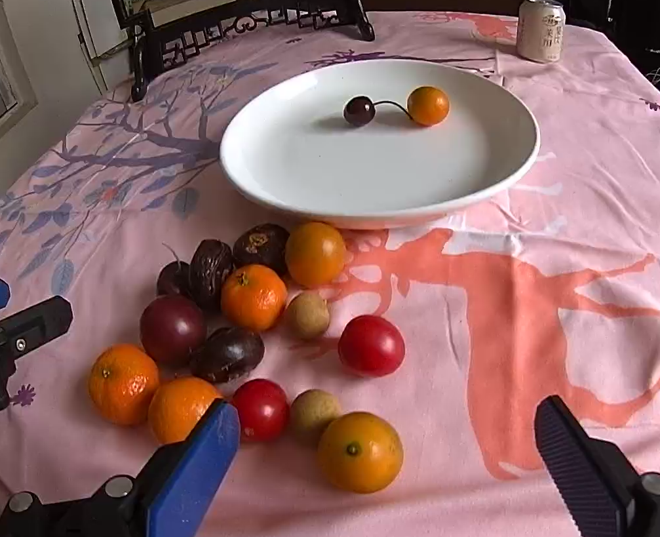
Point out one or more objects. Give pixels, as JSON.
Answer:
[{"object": "plate", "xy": [263, 178]}]

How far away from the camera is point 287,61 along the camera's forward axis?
504 millimetres

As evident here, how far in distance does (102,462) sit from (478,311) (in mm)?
233

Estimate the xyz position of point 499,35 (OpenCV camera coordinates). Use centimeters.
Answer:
(25.4, -38.1, 52.6)

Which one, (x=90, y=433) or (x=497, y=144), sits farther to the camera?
(x=497, y=144)

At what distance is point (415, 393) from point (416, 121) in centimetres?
24.0

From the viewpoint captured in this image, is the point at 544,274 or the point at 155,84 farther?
the point at 155,84

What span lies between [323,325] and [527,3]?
0.503 metres

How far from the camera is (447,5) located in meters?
1.011

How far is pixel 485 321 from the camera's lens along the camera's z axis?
0.682ft

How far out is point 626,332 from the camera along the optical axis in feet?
0.593

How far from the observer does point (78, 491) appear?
0.562 feet

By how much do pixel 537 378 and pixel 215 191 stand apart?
27.7 centimetres

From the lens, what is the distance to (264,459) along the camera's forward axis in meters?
0.178

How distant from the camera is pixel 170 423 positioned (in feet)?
0.537

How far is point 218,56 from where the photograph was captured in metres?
0.591

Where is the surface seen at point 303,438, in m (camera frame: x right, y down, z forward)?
(-0.014, 0.076, 0.172)

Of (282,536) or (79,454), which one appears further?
(79,454)
